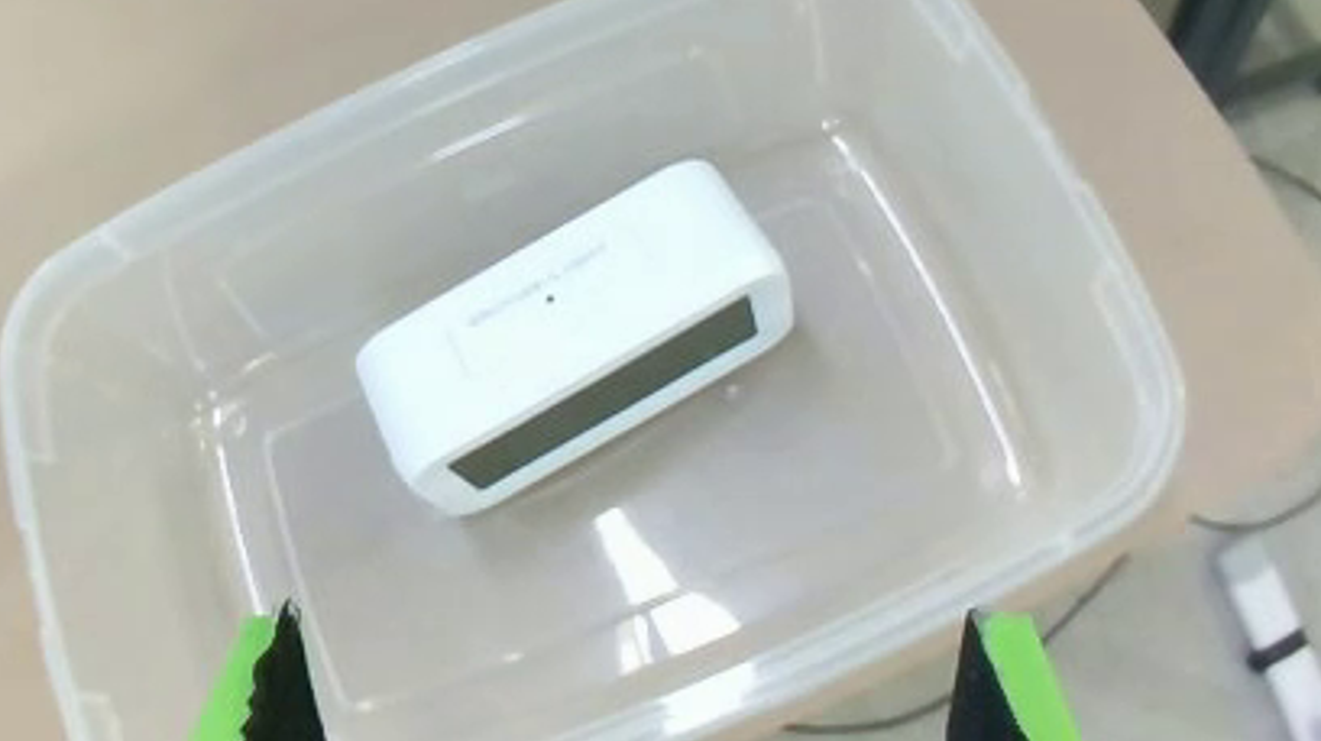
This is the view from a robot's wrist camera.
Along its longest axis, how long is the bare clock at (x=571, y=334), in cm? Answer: It's about 13.3 cm long.
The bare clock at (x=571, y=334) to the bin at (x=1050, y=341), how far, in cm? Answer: Estimated: 14.9 cm.
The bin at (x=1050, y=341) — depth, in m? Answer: 0.346 m from the camera.
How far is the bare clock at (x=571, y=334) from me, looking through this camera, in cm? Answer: 35.1 cm from the camera.
